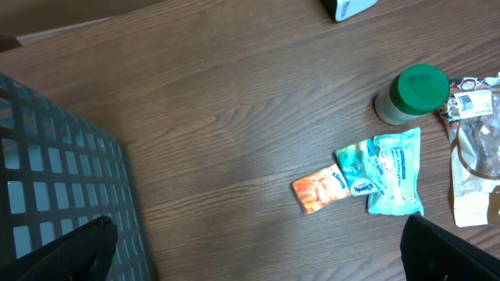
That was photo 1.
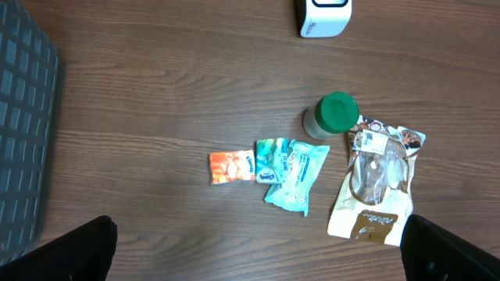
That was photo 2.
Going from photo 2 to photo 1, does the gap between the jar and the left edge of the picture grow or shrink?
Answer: grow
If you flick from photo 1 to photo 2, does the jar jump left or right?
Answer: left
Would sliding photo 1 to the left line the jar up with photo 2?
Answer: yes
